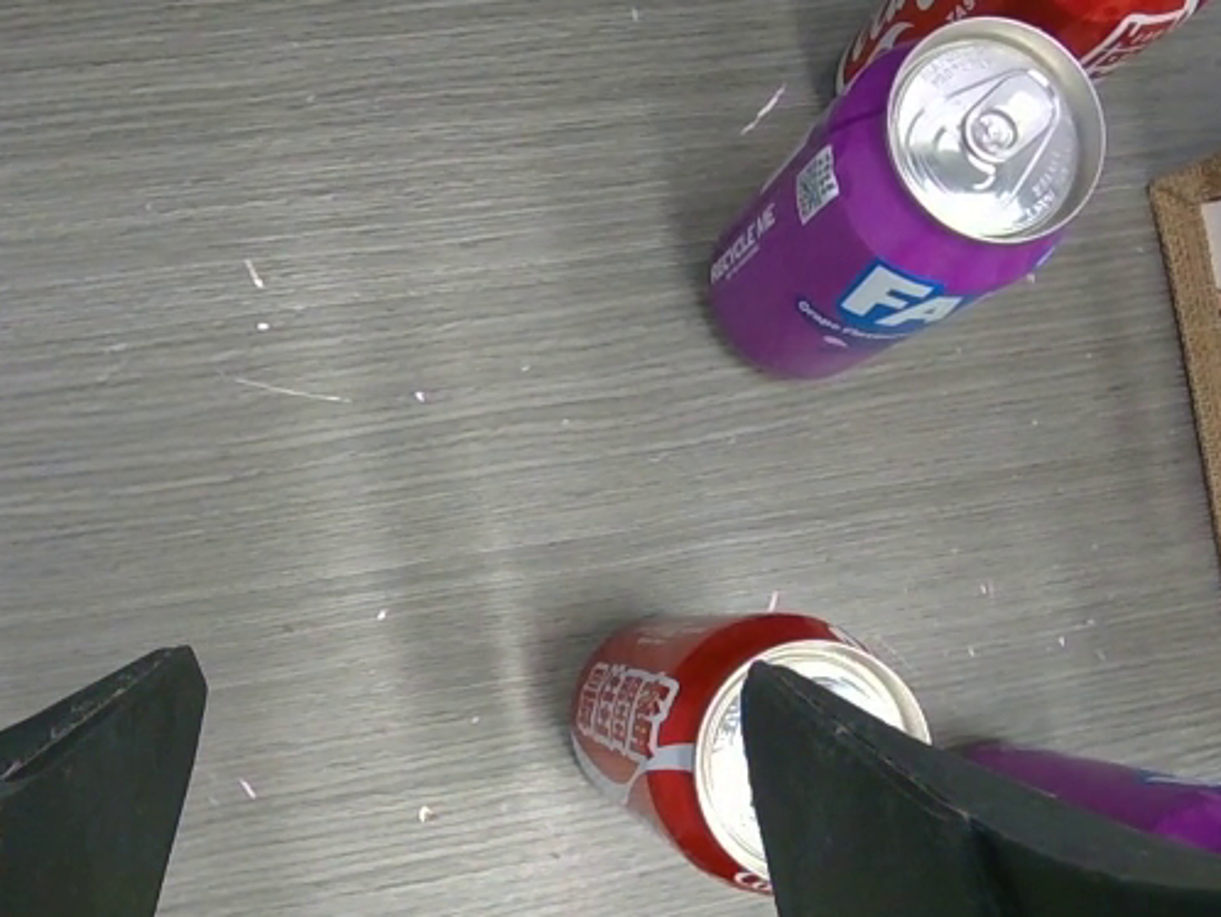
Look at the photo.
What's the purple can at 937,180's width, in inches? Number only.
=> 2.3
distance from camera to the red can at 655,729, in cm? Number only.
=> 21.6
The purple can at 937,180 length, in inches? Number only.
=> 4.5
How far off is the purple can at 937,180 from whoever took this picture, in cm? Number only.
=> 21.7
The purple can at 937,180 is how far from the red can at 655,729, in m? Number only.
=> 0.141
